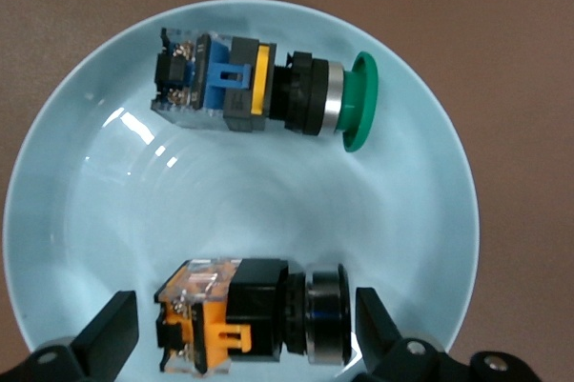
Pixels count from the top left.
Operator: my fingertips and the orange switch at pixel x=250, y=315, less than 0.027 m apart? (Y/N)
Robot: N
